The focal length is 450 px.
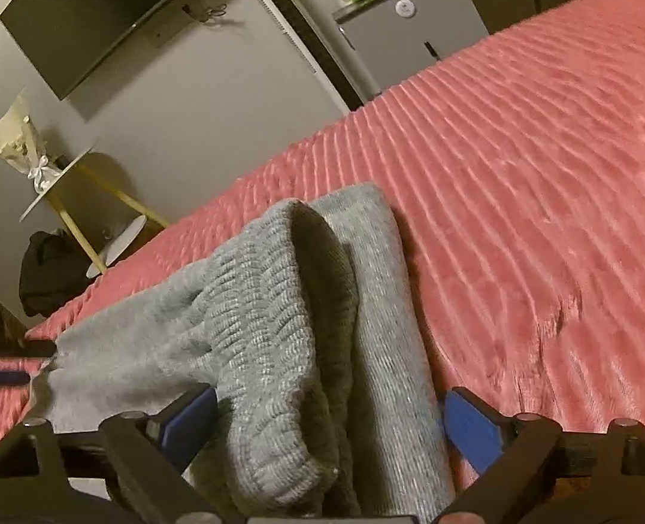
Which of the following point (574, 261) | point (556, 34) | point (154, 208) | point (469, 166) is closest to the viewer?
point (574, 261)

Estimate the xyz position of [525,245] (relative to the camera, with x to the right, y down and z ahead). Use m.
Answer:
(0.094, -0.009, 0.193)

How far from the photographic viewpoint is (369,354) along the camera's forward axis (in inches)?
6.56

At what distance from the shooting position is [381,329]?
0.17 m

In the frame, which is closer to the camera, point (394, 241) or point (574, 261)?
point (574, 261)

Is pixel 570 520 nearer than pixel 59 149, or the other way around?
pixel 570 520

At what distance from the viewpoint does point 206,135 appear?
1.92m

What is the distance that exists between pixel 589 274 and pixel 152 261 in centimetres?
49.2

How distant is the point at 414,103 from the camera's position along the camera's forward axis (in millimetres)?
396

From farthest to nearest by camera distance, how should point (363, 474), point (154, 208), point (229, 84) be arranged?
1. point (154, 208)
2. point (229, 84)
3. point (363, 474)

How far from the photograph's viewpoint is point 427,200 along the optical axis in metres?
0.26

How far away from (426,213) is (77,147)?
2.15 meters

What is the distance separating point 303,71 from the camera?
1757 millimetres

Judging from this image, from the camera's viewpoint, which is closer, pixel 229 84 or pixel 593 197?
pixel 593 197

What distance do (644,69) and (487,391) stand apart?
25.8cm

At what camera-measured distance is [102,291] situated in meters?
0.60

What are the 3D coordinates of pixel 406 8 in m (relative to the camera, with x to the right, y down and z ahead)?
(0.249, -0.767, 1.178)

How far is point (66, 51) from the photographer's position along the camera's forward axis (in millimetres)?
1544

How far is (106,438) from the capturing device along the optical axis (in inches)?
3.11

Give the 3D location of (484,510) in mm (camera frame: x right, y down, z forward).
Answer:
(25, 38, 57)

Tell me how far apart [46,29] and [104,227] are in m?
1.06

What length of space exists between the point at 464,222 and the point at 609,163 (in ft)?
0.29

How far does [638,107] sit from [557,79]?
8.7cm
